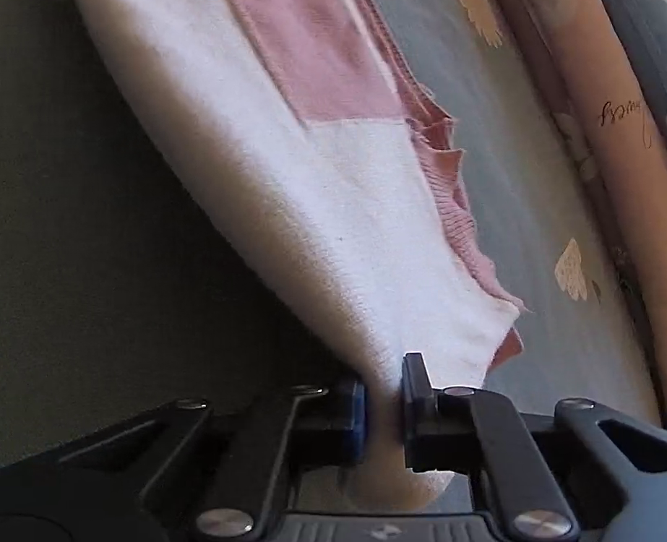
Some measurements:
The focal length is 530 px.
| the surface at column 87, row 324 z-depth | 15.0 cm |
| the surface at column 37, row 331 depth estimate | 13.7 cm |
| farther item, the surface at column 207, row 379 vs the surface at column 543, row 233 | the surface at column 543, row 233 |
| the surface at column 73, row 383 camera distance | 14.1 cm |
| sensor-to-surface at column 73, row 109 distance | 16.6 cm |
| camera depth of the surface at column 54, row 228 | 15.1 cm |
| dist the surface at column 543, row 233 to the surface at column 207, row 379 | 44.5 cm |
